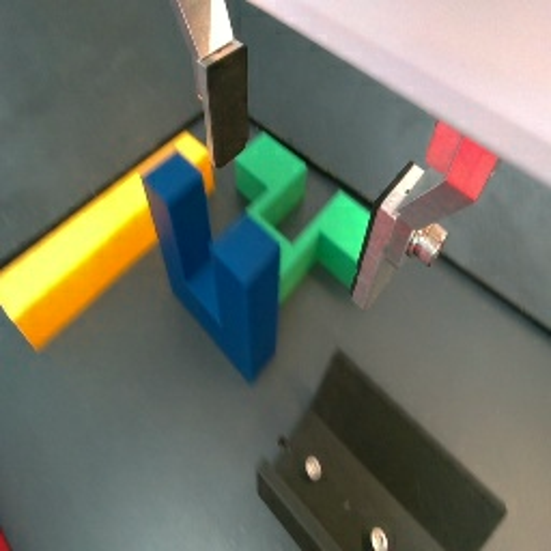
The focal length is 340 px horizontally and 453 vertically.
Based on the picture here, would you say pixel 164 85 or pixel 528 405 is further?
pixel 164 85

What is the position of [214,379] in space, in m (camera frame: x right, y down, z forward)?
(-0.043, 0.060, 0.263)

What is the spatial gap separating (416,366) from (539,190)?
0.16 m

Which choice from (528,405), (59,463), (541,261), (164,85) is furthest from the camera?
(164,85)

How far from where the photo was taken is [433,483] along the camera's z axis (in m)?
0.21

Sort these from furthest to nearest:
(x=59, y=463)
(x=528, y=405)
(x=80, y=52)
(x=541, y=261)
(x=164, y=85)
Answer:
(x=164, y=85)
(x=80, y=52)
(x=541, y=261)
(x=528, y=405)
(x=59, y=463)

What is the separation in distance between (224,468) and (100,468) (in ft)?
0.28

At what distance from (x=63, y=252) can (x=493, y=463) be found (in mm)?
348

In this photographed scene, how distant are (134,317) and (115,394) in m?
0.05

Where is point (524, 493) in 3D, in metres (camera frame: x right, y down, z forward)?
(0.175, 0.111, 0.229)

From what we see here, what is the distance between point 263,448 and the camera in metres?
0.24

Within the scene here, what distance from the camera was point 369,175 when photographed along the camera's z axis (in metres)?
0.35

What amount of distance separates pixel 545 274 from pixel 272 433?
0.841 feet

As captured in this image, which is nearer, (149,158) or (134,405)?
(134,405)

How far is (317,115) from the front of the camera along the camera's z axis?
372mm

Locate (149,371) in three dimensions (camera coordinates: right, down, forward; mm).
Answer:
(-94, 55, 265)

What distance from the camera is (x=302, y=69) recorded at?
14.59 inches

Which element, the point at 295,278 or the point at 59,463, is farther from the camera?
the point at 295,278

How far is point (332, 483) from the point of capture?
22.4 centimetres

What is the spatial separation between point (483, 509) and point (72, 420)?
10.86 inches

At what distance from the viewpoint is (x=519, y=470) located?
9.30 inches

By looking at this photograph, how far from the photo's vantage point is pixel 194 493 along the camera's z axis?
0.23m

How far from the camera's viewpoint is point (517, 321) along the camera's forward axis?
0.29 metres
